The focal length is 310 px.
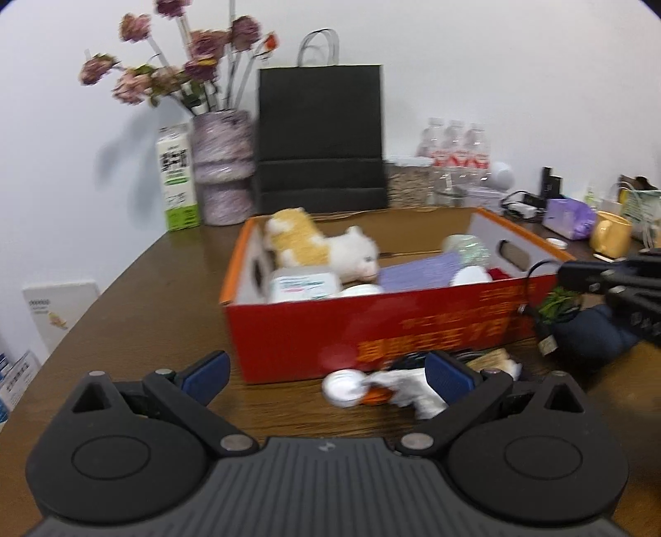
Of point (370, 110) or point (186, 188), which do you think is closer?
point (370, 110)

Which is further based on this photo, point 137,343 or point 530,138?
point 530,138

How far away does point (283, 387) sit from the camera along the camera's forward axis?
0.22 metres

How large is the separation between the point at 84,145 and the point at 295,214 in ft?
2.38

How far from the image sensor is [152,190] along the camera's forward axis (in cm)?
67.3

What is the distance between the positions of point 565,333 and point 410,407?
158 millimetres

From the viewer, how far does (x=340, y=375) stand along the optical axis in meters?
0.21

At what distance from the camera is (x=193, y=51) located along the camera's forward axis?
38.1 centimetres

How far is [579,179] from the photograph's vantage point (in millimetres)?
756

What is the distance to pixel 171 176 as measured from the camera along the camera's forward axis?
0.57 m

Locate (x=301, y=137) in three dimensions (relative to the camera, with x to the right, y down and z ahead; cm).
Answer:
(-5.3, -27.7, 56.8)

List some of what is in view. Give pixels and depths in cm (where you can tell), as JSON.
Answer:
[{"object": "red cardboard box", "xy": [372, 326], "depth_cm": 20.6}, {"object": "white lid", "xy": [343, 386], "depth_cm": 20.3}, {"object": "dark blue pouch", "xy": [591, 335]}, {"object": "cable", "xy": [539, 322]}]

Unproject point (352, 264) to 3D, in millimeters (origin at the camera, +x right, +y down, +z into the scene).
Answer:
(28, -13, 345)

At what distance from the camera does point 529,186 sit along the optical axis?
29.95 inches

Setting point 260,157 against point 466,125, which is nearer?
point 260,157

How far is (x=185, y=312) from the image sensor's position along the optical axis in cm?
31.8

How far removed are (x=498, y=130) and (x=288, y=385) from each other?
0.83 metres

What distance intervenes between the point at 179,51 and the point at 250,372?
75.3 centimetres
